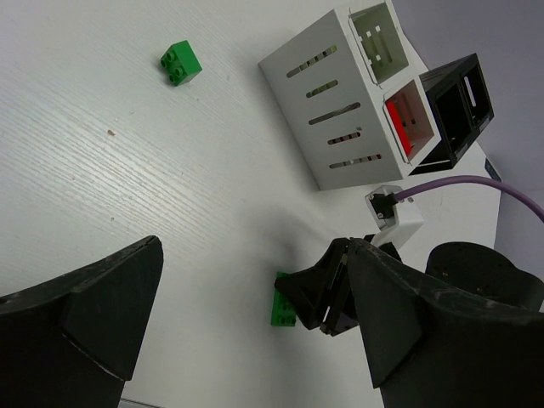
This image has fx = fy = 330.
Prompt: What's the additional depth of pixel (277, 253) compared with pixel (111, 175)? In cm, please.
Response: about 10.8 centimeters

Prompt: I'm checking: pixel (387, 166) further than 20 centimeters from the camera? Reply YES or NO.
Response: YES

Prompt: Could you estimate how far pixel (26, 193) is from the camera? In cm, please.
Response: about 26.8 centimeters

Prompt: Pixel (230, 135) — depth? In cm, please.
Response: about 38.8 centimeters

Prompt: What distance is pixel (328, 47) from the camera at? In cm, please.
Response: about 33.9 centimeters

